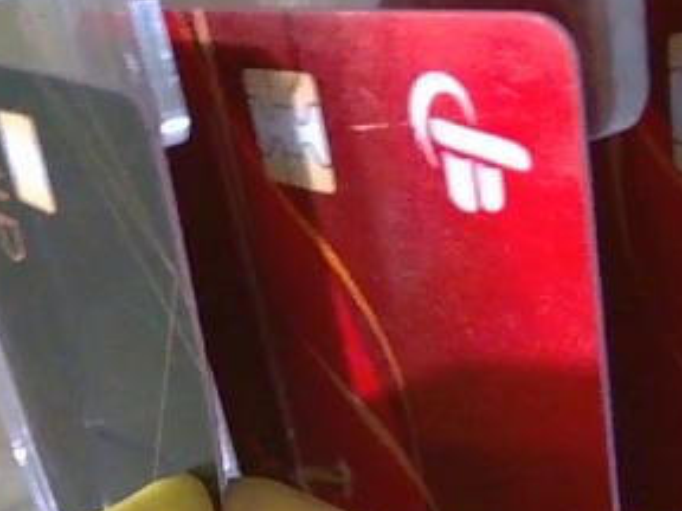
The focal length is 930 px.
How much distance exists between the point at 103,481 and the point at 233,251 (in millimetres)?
44

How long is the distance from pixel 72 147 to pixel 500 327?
50 mm

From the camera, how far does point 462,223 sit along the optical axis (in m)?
0.071

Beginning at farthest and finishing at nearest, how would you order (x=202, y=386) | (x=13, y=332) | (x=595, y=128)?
(x=13, y=332) → (x=202, y=386) → (x=595, y=128)

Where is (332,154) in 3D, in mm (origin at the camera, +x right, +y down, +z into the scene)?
(-1, -8, 77)

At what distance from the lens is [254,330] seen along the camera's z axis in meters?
0.096

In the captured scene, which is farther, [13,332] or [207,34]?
[13,332]

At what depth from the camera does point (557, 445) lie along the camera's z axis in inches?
2.98

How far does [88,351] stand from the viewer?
109 mm

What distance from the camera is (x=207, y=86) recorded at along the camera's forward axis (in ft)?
0.273

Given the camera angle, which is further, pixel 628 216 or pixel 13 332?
pixel 13 332

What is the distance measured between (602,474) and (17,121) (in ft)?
0.230

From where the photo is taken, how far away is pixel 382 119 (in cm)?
7.1

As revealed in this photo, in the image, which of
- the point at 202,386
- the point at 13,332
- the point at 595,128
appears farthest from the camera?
the point at 13,332

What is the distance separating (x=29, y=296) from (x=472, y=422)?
2.38 inches

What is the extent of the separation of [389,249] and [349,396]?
1.9cm

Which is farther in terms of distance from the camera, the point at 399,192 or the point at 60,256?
the point at 60,256

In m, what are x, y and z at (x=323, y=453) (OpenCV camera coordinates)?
(-0.002, 0.020, 0.098)

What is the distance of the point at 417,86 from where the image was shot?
67mm

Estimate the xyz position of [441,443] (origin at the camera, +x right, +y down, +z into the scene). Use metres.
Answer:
(0.008, 0.016, 0.085)

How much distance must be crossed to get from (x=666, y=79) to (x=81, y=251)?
6.3 centimetres

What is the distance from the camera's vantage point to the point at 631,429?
0.085m

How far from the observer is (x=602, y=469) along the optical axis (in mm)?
74
